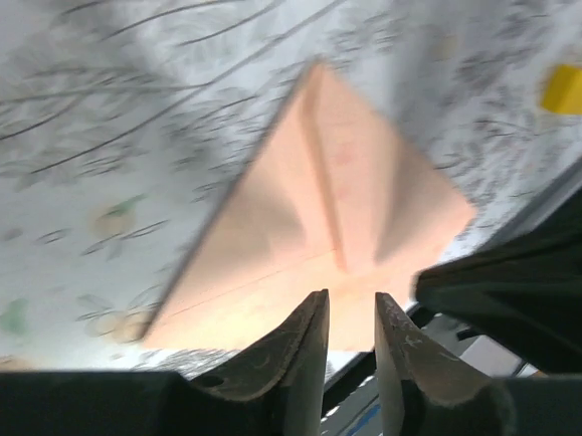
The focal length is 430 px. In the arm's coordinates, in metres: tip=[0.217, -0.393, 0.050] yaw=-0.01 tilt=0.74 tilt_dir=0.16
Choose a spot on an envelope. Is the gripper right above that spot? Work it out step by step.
Envelope: pixel (342, 216)
Spot straight below the gripper: (285, 244)
Offset right in the image ≈ 0.029 m
Offset up in the image ≈ -0.001 m
Image right, in the arm's axes = (cos(yaw), sin(yaw)) = (cos(-0.01), sin(-0.01)) = (1.000, -0.010)
Image up, in the arm's axes = (-sin(yaw), cos(yaw)) = (0.010, 1.000)
Move = offset right · image right + offset up · image up = 0.029 · (1.000, -0.010) + (-0.001) · (0.010, 1.000) = (0.029, -0.001) m
New position = tip + move = (0.217, -0.393) + (0.029, -0.001) = (0.246, -0.394) m
Distance to move = √(0.029² + (-0.001)²) = 0.029 m
Lined up (within 0.02 m)? 0.029 ≥ 0.02, so no
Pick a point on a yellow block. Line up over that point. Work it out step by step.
Yellow block: pixel (576, 84)
Spot straight below the gripper: (285, 244)
Offset right in the image ≈ 0.188 m
Offset up in the image ≈ 0.018 m
Image right, in the arm's axes = (cos(yaw), sin(yaw)) = (cos(-0.01), sin(-0.01)) = (1.000, -0.010)
Image up, in the arm's axes = (-sin(yaw), cos(yaw)) = (0.010, 1.000)
Move = offset right · image right + offset up · image up = 0.188 · (1.000, -0.010) + 0.018 · (0.010, 1.000) = (0.188, 0.016) m
New position = tip + move = (0.217, -0.393) + (0.188, 0.016) = (0.405, -0.377) m
Distance to move = √(0.188² + 0.016²) = 0.189 m
Already lined up (within 0.02 m)? 0.189 ≥ 0.02, so no
